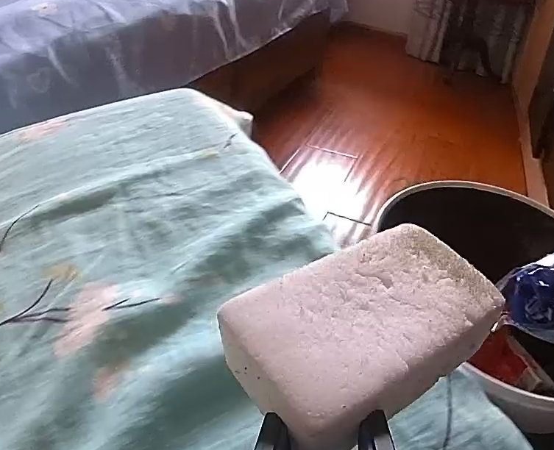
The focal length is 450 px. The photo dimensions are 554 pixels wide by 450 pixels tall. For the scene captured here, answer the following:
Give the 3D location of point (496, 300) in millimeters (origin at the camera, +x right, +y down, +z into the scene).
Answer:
(65, 21, 123)

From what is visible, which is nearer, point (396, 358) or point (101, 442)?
point (396, 358)

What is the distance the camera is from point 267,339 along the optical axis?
114 mm

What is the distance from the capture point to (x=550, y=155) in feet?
3.34

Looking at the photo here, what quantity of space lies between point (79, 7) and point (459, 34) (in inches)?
77.04

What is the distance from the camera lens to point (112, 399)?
0.511 feet

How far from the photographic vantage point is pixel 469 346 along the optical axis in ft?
0.39

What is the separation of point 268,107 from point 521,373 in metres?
1.32

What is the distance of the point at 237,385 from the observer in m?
0.17

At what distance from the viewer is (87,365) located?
16.7 cm

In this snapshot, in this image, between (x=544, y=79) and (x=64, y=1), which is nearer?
(x=64, y=1)

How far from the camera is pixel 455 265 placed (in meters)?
0.14

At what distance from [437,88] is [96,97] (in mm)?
1593

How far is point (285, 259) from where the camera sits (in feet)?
0.73

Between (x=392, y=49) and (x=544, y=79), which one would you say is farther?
(x=392, y=49)

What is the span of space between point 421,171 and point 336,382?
1.23 m

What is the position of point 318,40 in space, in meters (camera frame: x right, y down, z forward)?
(0.141, -0.697, 1.606)

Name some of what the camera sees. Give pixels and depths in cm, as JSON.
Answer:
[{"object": "white foam block", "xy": [353, 335], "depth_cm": 11.4}]
